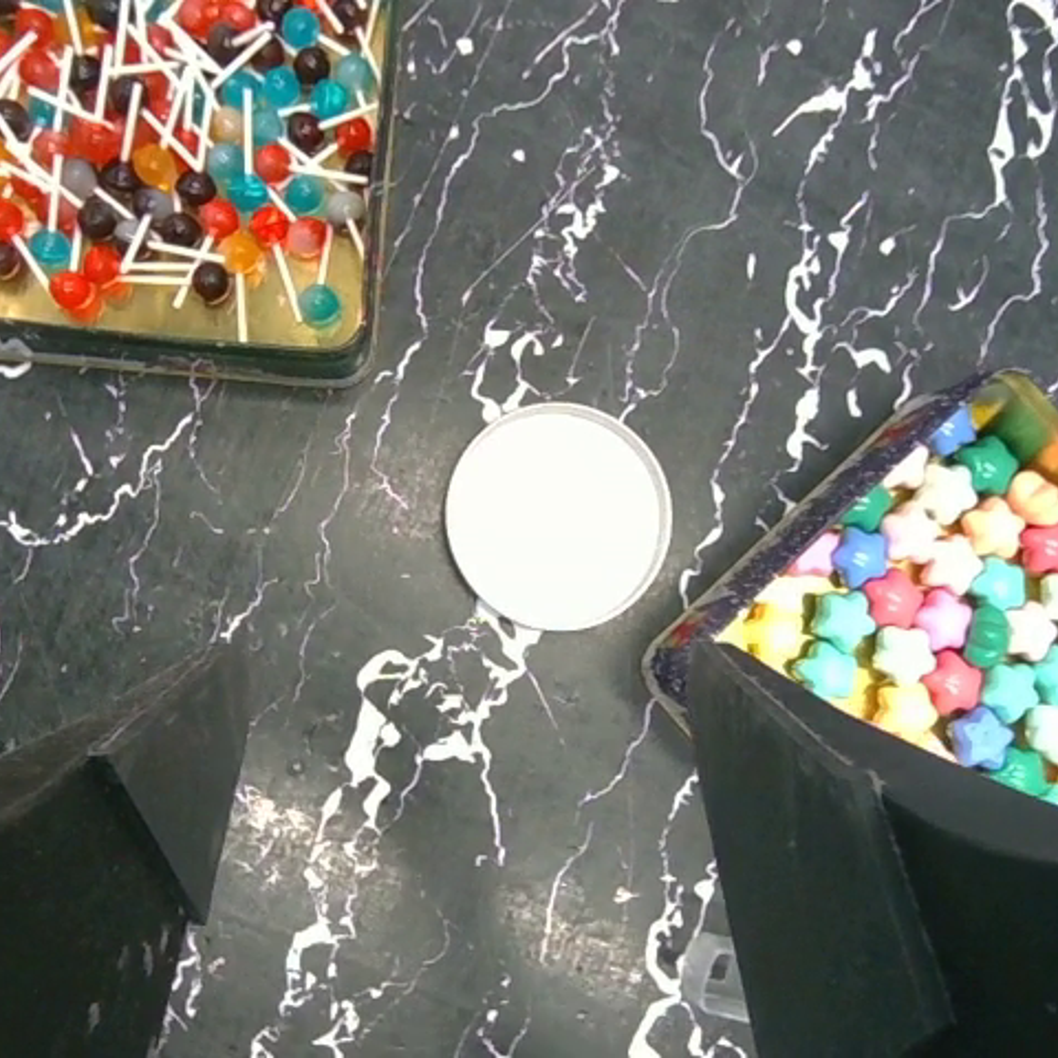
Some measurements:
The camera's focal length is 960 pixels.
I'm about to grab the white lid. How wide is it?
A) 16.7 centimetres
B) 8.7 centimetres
B

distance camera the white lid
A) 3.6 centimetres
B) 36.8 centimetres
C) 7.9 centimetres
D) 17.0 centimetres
B

